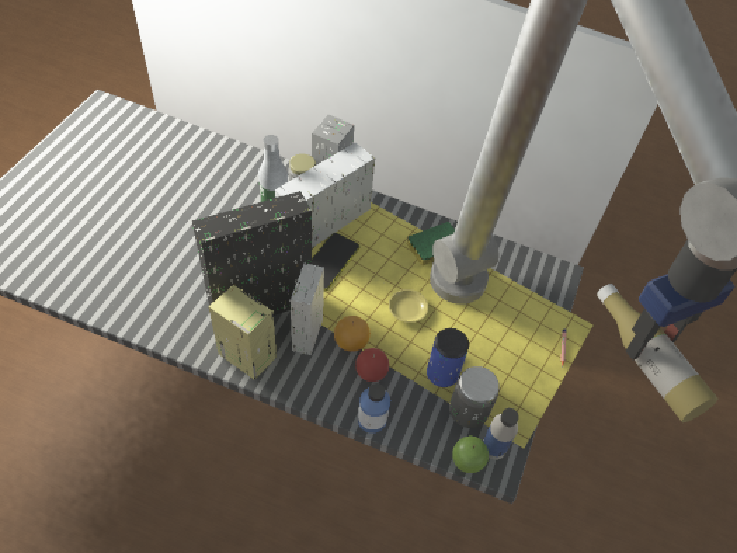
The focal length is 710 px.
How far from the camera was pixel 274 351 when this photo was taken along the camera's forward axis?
138.5 centimetres

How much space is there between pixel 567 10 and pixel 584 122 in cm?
66.4

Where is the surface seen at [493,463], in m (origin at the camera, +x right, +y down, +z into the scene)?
(0.232, 0.349, 1.303)

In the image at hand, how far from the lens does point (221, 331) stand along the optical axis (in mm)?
1319

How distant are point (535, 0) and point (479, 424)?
29.80 inches

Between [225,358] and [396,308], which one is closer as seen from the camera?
[225,358]

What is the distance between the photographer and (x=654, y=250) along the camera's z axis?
103.77 inches

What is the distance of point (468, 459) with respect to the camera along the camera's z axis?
124.9 centimetres

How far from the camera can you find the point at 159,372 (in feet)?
7.247

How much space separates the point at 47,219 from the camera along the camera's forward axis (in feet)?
5.173

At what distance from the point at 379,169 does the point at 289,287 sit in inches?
25.12

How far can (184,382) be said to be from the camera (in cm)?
219.4

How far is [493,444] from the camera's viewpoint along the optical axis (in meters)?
1.264

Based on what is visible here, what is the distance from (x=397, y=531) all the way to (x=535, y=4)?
1480mm

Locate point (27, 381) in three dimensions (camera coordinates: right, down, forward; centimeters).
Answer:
(-99.6, 30.8, 216.8)

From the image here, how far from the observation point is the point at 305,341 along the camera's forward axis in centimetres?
138.0

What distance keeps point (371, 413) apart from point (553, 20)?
2.337ft

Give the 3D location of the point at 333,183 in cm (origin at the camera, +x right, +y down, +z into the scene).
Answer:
(-7.1, -19.1, 147.2)

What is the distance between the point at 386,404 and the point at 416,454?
120 mm

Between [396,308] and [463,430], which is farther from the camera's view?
[396,308]
